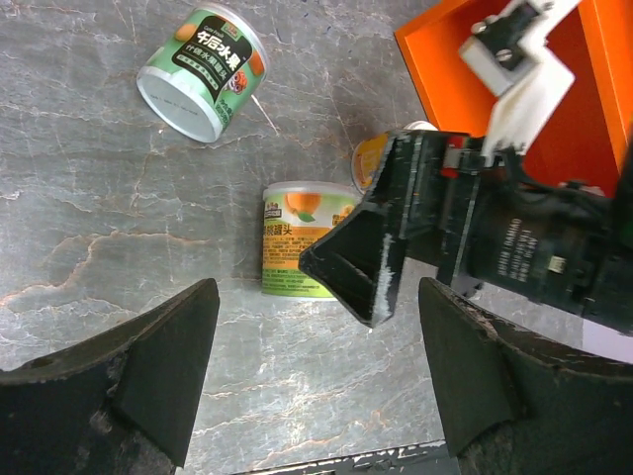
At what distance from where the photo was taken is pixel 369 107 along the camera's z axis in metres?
0.416

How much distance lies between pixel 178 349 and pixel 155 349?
0.015 metres

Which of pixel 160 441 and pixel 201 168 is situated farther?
pixel 201 168

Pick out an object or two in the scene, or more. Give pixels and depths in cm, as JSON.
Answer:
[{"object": "yellow-labelled can", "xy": [368, 158], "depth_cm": 37.5}]

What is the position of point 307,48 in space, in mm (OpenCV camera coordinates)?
(-15, -181, 370)

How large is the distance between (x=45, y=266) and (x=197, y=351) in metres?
0.181

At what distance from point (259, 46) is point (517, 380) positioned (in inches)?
10.39

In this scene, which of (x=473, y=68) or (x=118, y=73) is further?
(x=118, y=73)

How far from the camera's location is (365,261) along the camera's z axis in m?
0.215

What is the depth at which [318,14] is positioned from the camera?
38.0 centimetres

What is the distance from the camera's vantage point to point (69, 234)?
9.88 inches

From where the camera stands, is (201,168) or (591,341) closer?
(201,168)

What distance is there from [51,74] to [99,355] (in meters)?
0.249

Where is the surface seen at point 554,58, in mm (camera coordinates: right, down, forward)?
(109, -84, 179)

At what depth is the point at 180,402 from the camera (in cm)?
11.0

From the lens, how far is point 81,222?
0.255 meters

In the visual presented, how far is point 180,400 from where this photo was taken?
110 mm

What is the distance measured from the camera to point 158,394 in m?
0.096
